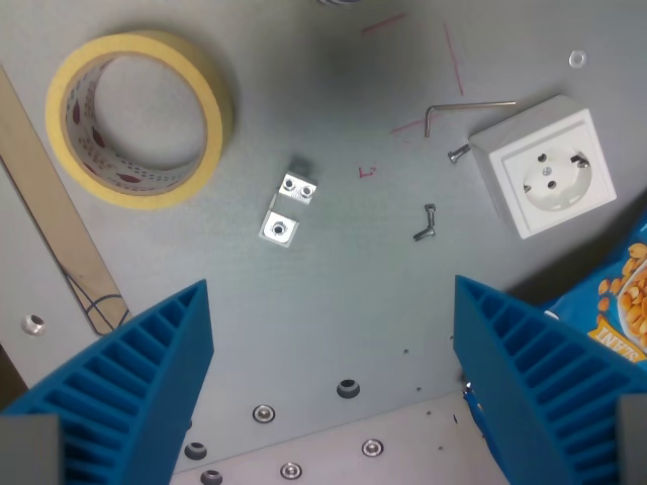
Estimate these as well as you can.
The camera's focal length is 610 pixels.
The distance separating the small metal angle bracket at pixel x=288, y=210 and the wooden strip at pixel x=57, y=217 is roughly 16.3 cm.
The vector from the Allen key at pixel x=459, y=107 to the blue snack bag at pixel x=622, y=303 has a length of 16.6 cm.
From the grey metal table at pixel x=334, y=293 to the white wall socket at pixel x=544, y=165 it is 16.7 cm.
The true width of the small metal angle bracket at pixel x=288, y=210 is 1.9 cm.
